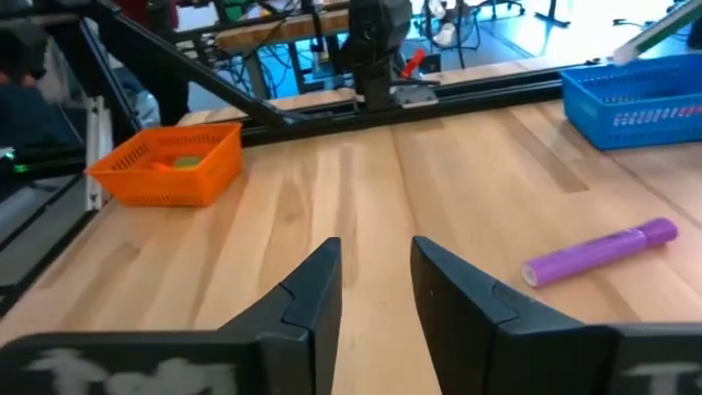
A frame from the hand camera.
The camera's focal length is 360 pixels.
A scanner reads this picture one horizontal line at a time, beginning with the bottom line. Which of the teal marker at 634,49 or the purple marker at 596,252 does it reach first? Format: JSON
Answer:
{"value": "the purple marker"}
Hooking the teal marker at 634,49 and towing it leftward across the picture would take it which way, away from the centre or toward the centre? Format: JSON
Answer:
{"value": "toward the centre"}
